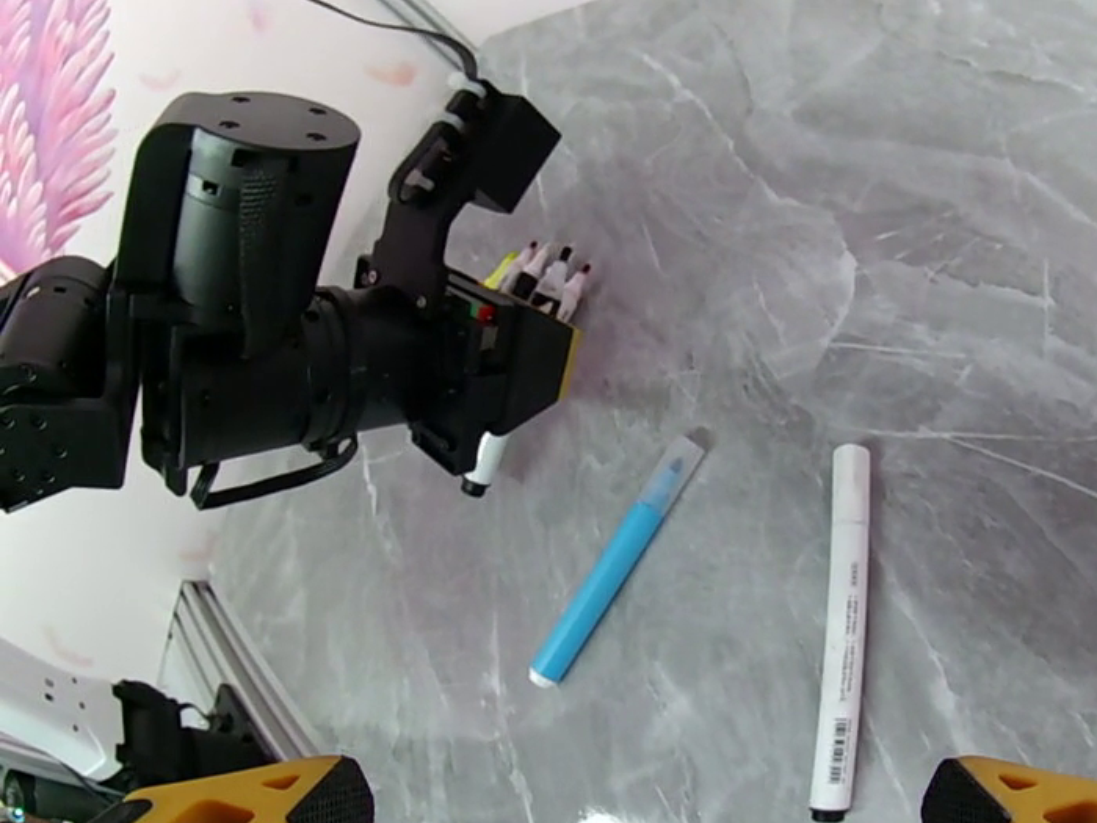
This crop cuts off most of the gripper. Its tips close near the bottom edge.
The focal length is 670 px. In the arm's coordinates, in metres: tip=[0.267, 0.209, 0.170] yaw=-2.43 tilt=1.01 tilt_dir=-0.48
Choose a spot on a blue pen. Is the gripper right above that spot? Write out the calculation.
Blue pen: pixel (685, 455)
Spot straight below the gripper: (877, 762)
Error right in the picture ≈ -0.071 m
Error up in the picture ≈ 0.141 m
Picture right, in the arm's axes = (cos(yaw), sin(yaw)) = (cos(-2.43), sin(-2.43)) = (-0.757, -0.653)
Picture up, in the arm's axes = (-sin(yaw), cos(yaw)) = (0.653, -0.757)
Move = error right × picture right + error up × picture up = -0.071 × (-0.757, -0.653) + 0.141 × (0.653, -0.757) = (0.146, -0.060) m
Goal = tip + move = (0.267, 0.209) + (0.146, -0.060) = (0.413, 0.149) m
Distance to move = √(0.146² + (-0.060)²) = 0.158 m
Lined up (within 0.02 m)? 0.158 ≥ 0.02, so no
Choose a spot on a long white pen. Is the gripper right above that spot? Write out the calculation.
Long white pen: pixel (851, 461)
Spot straight below the gripper: (877, 762)
Error right in the picture ≈ 0.005 m, after correcting for the viewing angle (in raw pixels, the point is left of the landing spot)
Error up in the picture ≈ 0.116 m
Picture right, in the arm's axes = (cos(yaw), sin(yaw)) = (cos(-2.43), sin(-2.43)) = (-0.757, -0.653)
Picture up, in the arm's axes = (-sin(yaw), cos(yaw)) = (0.653, -0.757)
Move = error right × picture right + error up × picture up = 0.005 × (-0.757, -0.653) + 0.116 × (0.653, -0.757) = (0.072, -0.091) m
Goal = tip + move = (0.267, 0.209) + (0.072, -0.091) = (0.339, 0.118) m
Distance to move = √(0.072² + (-0.091)²) = 0.116 m
Lined up (within 0.02 m)? 0.116 ≥ 0.02, so no
